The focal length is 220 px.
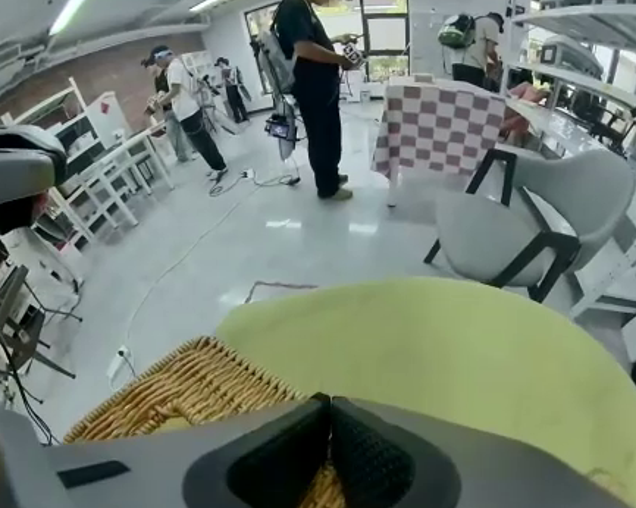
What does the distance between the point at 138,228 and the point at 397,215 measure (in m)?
2.526

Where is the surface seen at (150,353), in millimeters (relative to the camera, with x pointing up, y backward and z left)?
(-530, -1026, 969)

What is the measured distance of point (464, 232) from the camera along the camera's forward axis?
2.083ft

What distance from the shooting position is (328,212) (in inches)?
62.35

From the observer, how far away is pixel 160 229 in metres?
1.914

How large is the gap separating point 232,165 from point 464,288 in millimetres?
2955

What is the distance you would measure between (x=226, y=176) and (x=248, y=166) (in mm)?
276

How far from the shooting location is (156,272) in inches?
58.34

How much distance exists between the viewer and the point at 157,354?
1013 mm

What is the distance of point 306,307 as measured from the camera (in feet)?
0.678

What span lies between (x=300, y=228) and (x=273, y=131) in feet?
2.044

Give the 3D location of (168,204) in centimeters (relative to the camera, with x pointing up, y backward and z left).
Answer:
(59.4, -227.6, 167.7)

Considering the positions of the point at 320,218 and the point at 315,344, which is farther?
the point at 320,218

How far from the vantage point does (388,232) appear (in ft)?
4.390

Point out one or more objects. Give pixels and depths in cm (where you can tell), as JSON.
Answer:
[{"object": "round yellow table", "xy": [481, 358], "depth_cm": 14.5}, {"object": "wicker box", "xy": [172, 388]}]

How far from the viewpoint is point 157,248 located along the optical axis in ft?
5.548

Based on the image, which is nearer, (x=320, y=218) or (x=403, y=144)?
(x=403, y=144)

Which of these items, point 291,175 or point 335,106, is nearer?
point 335,106
